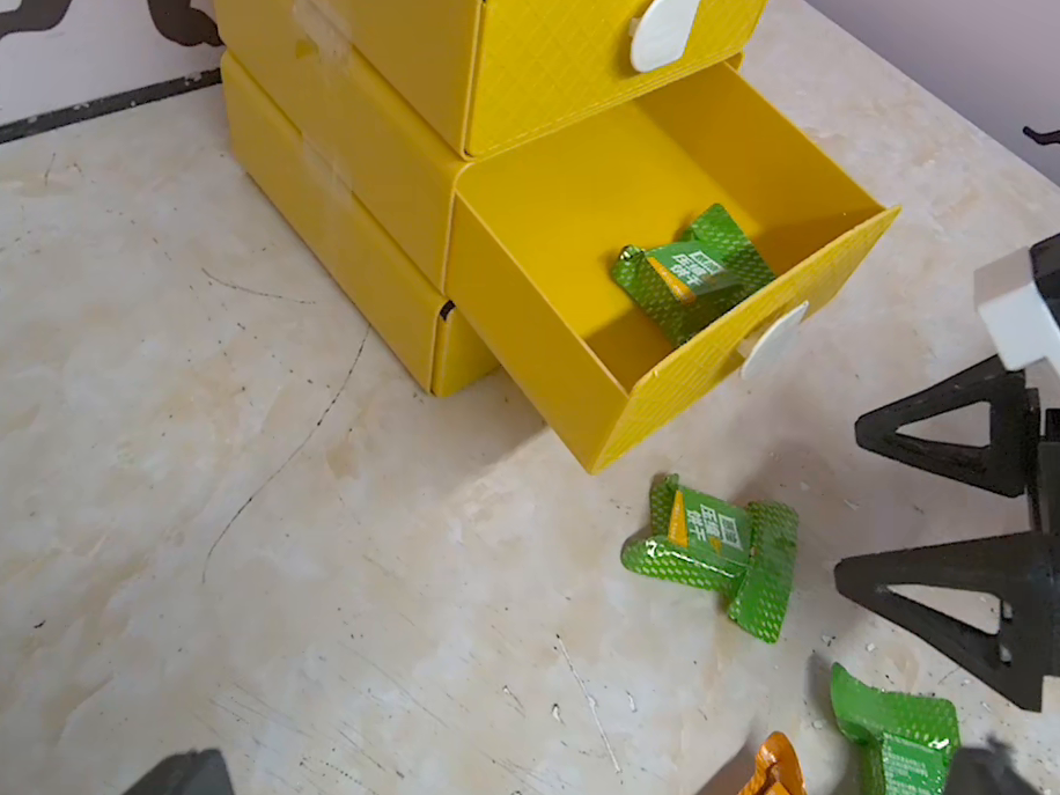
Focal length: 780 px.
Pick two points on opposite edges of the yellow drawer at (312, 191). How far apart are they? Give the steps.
True size ≈ 20.5 cm
Edge pixels: (223, 81), (468, 384)
Size in the image = √((468 - 223)² + (384 - 81)²) = 390 px
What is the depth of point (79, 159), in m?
0.452
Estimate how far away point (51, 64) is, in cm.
48.2
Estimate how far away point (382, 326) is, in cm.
40.6
